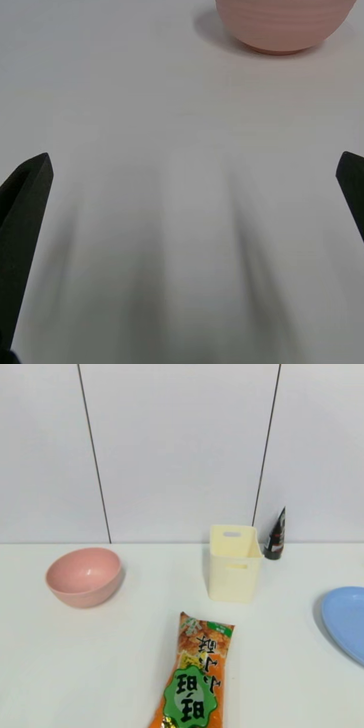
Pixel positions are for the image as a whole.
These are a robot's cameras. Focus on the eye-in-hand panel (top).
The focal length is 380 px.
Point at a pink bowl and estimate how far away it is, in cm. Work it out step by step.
Position in the image: (287, 3)
Opposite edges: (217, 10), (350, 10)
Apparent size = 350 - 217 = 133 px
Real size: about 12.3 cm
Distance = focal length * real size / apparent size = 380 * 12.3 / 133 = 35.1 cm
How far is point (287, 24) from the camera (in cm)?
34.2
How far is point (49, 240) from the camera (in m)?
0.222
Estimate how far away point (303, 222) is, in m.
0.228
